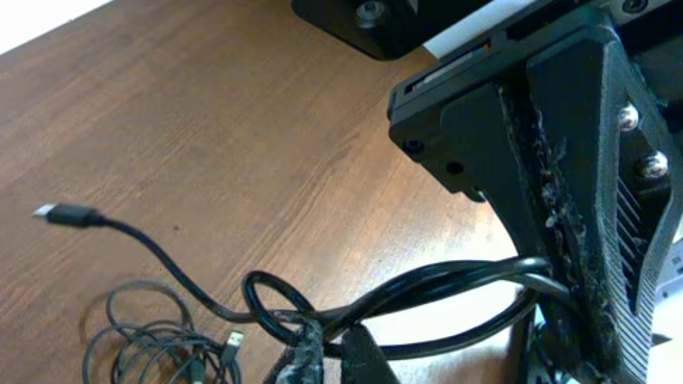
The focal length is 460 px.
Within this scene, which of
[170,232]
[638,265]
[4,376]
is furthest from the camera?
[170,232]

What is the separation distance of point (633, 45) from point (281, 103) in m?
0.583

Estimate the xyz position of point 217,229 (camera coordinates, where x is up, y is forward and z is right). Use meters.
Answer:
(-0.043, 0.518, -0.141)

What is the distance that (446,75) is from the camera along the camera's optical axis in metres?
0.146

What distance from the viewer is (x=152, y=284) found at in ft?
1.496

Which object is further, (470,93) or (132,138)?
(132,138)

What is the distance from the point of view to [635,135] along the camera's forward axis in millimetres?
118

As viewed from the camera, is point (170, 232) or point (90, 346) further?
point (170, 232)

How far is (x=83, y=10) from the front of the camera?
63.5cm

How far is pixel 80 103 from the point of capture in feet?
1.801

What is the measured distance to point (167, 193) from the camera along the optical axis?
52.1 centimetres

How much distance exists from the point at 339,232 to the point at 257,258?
113mm

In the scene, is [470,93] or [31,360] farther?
[31,360]

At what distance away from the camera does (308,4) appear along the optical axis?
0.115m

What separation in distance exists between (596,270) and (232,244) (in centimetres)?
45.5

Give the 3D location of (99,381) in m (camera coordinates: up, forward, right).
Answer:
(-0.163, 0.393, -0.209)

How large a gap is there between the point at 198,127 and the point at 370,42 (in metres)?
0.505

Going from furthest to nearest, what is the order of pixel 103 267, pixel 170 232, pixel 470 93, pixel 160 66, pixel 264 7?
pixel 264 7 → pixel 160 66 → pixel 170 232 → pixel 103 267 → pixel 470 93

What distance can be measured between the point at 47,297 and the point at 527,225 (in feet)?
1.464

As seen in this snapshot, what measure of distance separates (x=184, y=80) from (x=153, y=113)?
0.259ft

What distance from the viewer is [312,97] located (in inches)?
27.94

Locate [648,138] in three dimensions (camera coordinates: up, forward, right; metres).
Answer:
(0.014, 0.119, 0.081)

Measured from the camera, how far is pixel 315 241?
558 mm
